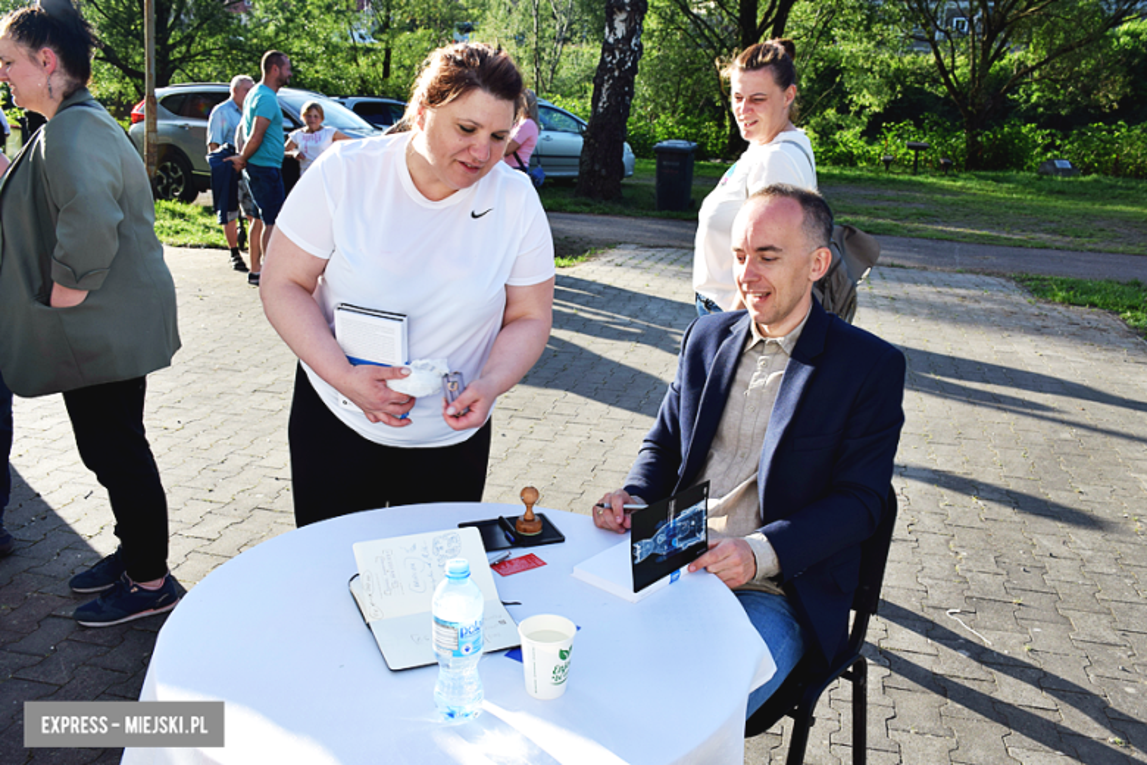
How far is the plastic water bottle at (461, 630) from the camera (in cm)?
146.7
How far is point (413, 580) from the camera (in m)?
1.742
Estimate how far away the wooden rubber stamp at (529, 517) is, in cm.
211.1
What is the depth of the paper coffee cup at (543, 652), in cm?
149.3
